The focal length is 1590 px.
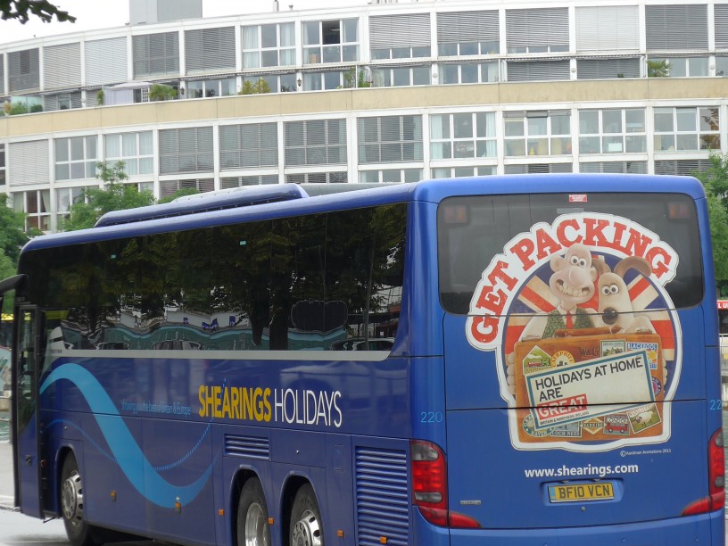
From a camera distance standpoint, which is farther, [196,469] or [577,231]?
[196,469]

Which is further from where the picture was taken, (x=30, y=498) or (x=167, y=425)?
(x=30, y=498)

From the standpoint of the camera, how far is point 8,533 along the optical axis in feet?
59.5

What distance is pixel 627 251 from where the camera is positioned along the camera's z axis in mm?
10808

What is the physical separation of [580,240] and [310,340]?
7.42 ft

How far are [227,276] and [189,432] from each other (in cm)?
163

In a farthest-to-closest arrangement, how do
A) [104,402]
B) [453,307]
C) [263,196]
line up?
[104,402]
[263,196]
[453,307]

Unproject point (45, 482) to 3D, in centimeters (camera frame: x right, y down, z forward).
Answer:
(-343, 225, 1718)

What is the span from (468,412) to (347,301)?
134 cm

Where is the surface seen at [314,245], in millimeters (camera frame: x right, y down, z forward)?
(-367, -202, 11824)

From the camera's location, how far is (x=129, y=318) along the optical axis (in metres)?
14.9

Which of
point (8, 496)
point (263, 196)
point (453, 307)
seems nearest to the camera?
point (453, 307)

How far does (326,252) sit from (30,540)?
24.0 ft

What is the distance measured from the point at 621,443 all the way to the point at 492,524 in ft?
3.50

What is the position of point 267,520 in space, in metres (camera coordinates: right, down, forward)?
(-0.77, 1.96, 12.62)

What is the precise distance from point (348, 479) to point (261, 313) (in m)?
1.85

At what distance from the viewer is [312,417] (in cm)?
1173

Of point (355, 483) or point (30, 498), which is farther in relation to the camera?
point (30, 498)

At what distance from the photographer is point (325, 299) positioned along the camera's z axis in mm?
11560

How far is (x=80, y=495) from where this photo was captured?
54.4 feet

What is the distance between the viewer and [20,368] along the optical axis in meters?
17.8

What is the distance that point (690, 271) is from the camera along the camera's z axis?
36.1ft

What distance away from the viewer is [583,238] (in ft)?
35.1
